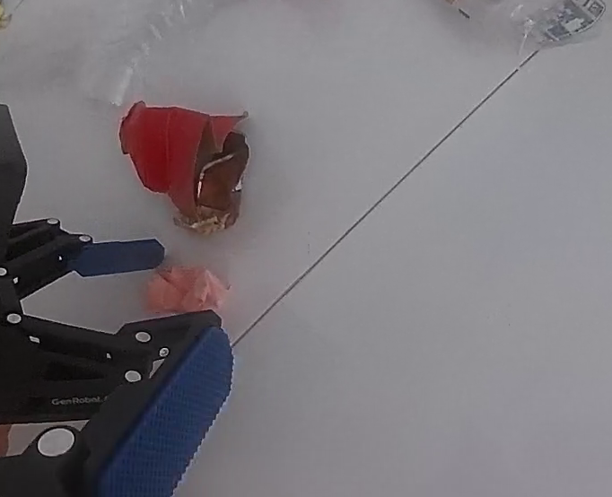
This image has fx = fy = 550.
How far apart are the surface at (415, 3) and the surface at (137, 431) in real space, point to point (centimetres)? -> 31.1 cm
Work out whether the surface at (415, 3) or the surface at (49, 157) is the more distant one. -> the surface at (49, 157)
Would you say the surface at (170, 461) or the surface at (564, 16) is farther from the camera? -> the surface at (564, 16)
